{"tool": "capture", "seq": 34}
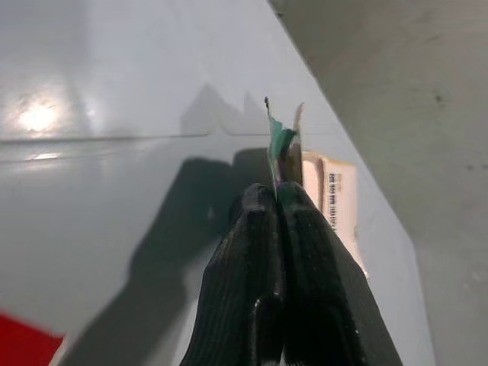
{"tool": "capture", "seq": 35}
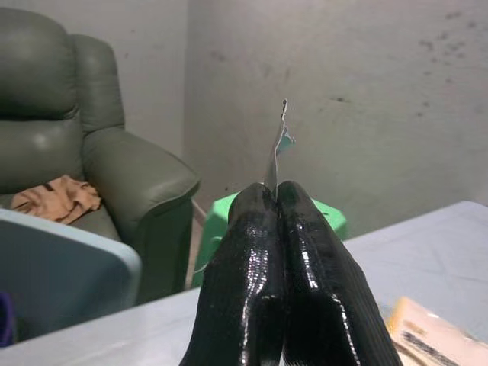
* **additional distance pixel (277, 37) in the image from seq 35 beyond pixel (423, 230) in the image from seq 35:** 52.2 cm.
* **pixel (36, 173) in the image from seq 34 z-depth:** 8.0 cm.
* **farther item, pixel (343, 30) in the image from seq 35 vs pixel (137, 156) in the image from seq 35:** Pixel (137, 156) in the image from seq 35.
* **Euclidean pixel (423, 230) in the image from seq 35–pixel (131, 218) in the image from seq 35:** 67.0 cm.
